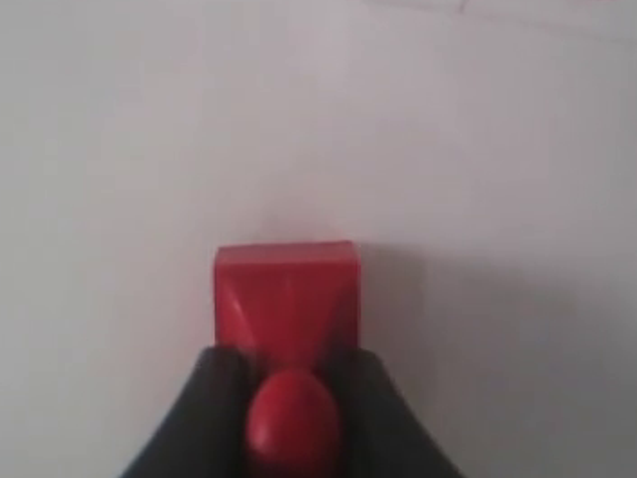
Looking through the camera, the surface at (367, 58) is about 14.2cm away.
From the viewpoint of this photo, the surface at (486, 347) is 14.8cm away.
The picture puts the surface at (116, 6) at a depth of 14.1cm.
